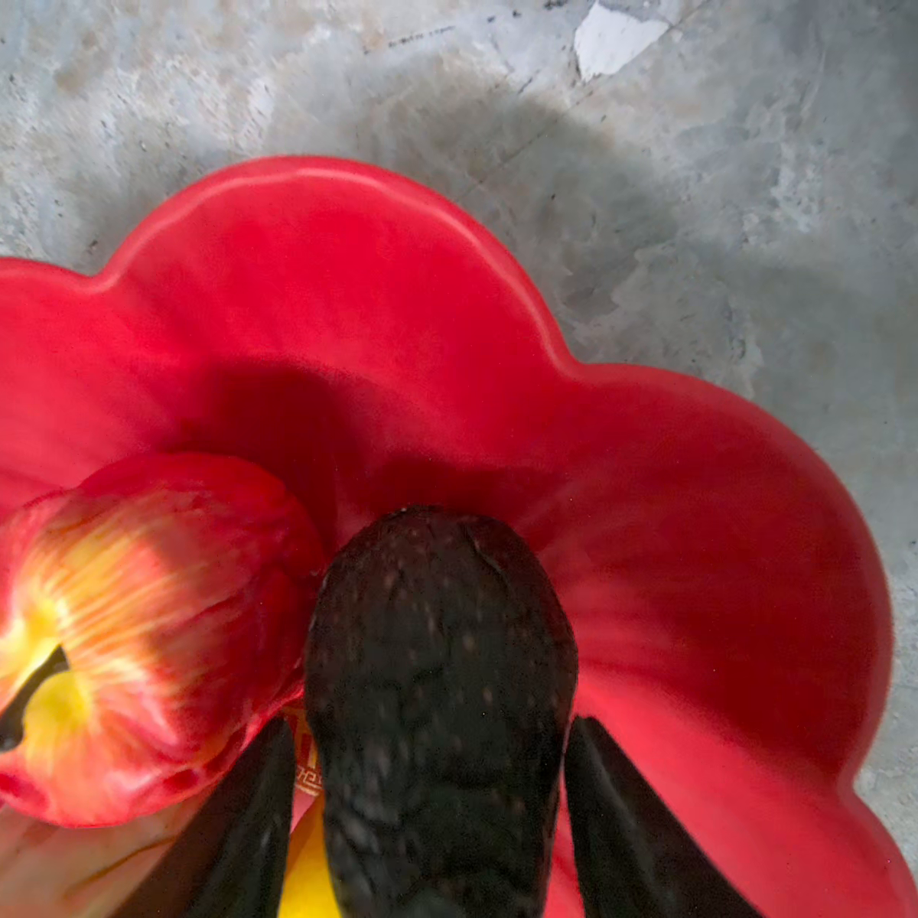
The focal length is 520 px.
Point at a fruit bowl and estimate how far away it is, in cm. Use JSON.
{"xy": [312, 327], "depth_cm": 10.9}
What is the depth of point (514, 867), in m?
0.08
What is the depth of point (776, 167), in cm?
12.4
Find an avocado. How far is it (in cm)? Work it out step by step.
Pixel: (440, 652)
Edges: (307, 712), (570, 712)
Size in the image = 570 - 307 = 263 px
Actual size ≈ 4.5 cm
Depth = focal length × actual size / size in the image = 520 × 4.5 / 263 = 8.9 cm
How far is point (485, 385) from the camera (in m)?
0.10
